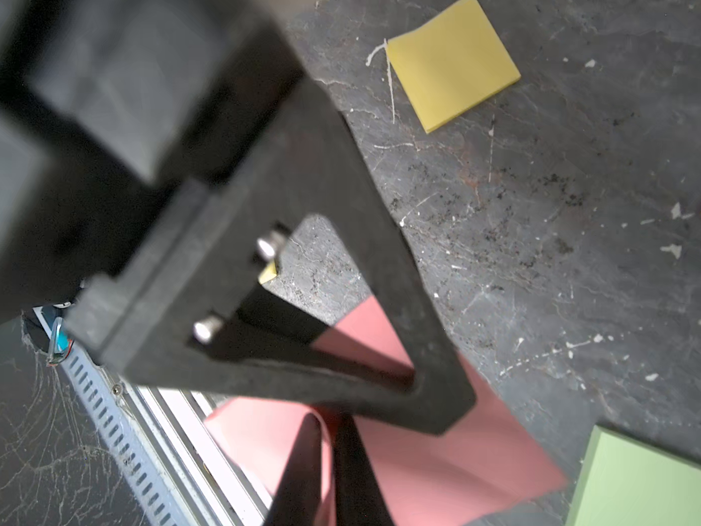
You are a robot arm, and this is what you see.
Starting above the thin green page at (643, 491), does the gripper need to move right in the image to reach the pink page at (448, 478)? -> No
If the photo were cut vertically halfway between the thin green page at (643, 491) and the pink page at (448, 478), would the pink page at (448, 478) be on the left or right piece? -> Left
